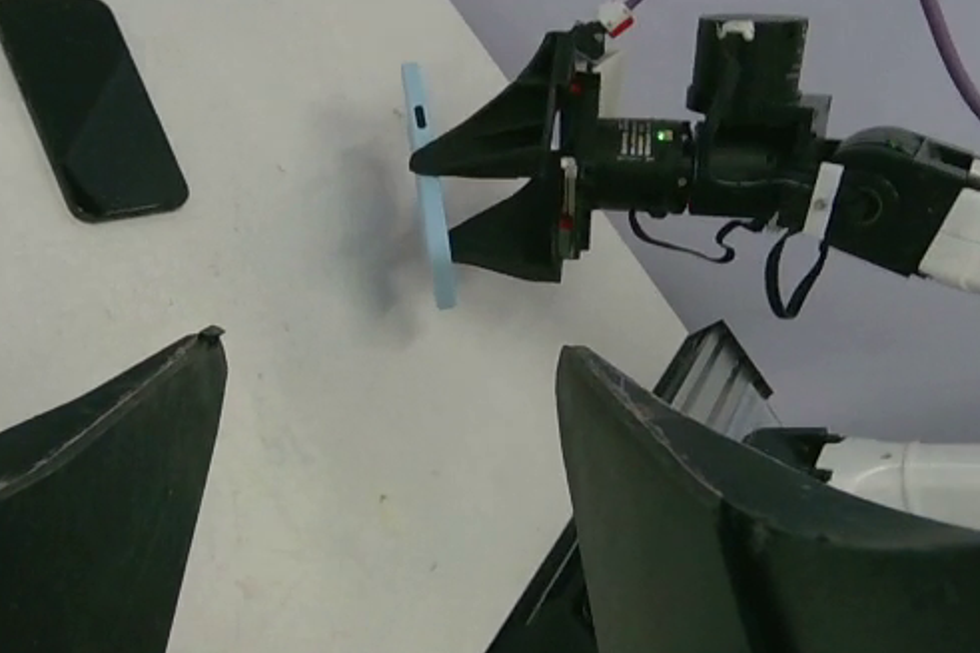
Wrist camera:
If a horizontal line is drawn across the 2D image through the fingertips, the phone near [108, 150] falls above it.
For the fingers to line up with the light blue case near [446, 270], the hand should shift 0.021 meters to the right.
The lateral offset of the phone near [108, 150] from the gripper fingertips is 0.169 meters to the left.
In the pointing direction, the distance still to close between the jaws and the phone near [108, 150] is 0.245 meters.
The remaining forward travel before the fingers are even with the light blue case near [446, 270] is 0.204 meters.
